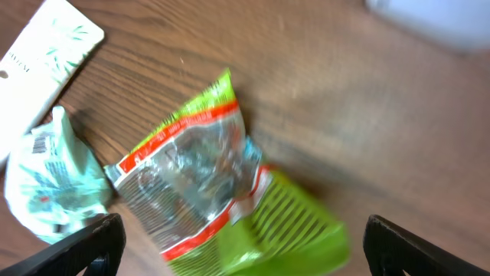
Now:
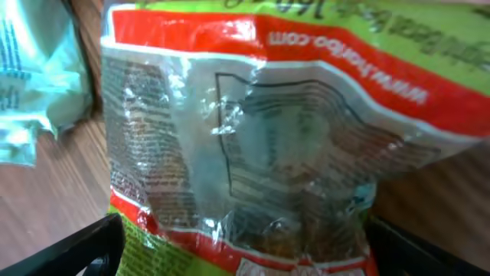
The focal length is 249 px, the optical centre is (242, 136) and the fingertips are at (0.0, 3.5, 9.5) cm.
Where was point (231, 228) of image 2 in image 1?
[219, 204]
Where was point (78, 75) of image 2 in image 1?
[102, 179]
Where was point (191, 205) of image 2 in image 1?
[197, 212]
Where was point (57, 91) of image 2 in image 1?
[94, 192]
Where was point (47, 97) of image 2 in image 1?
[91, 196]
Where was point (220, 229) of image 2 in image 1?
[216, 210]
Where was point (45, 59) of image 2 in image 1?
[82, 176]
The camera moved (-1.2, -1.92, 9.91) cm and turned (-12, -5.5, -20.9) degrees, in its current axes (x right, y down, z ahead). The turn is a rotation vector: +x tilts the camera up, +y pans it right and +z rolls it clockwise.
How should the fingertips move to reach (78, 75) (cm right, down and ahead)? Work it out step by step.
In image 1: (102, 179)
Lens distortion: small
With the camera's turn undone = (102, 179) rotated by (12, 5.5, 20.9) degrees = (134, 81)
Shift in x = 134 - 78 = 56 px
Pixels from centre = 134 - 242 = -108 px
Depth = (focal length * move right - pixels from centre * move ahead) / shift = (249 * (-1.2) - (-108) * 9.91) / 56 = (-298.8 - (-1070.28)) / 56 = 771.48 / 56 = 13.8 cm
Right of the camera = (x - centre x) * depth / focal length = (78 - 242) * 13.8 / 249 = -9.1 cm
Down from the camera = (y - centre y) * depth / focal length = (75 - 136) * 13.8 / 249 = -3.4 cm
Offset = (right, down, depth) - fingertips = (-9.1, -3.4, 13.8) - (0.0, 3.5, 9.5) = (-9.1, -6.9, 4.3) cm
Would closing now pinch that exact spot? no
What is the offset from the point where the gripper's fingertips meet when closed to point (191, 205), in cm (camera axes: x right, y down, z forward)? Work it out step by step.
In image 1: (197, 212)
Lens distortion: small
With the camera's turn undone = (197, 212) rotated by (12, 5.5, 20.9) degrees = (208, 142)
Shift in y = 142 - 205 = -63 px
Pixels from centre = 142 - 136 = 6 px
Depth = (focal length * move down - pixels from centre * move ahead) / shift = (249 * (-1.92) - 6 * 9.91) / (-63) = (-478.08 - 59.46) / (-63) = -537.54 / (-63) = 8.5 cm
Right of the camera = (x - centre x) * depth / focal length = (191 - 242) * 8.5 / 249 = -1.7 cm
Down from the camera = (y - centre y) * depth / focal length = (205 - 136) * 8.5 / 249 = 2.4 cm
Offset = (right, down, depth) - fingertips = (-1.7, 2.4, 8.5) - (0.0, 3.5, 9.5) = (-1.7, -1.1, -1.0) cm
Would closing now pinch that exact spot? maybe
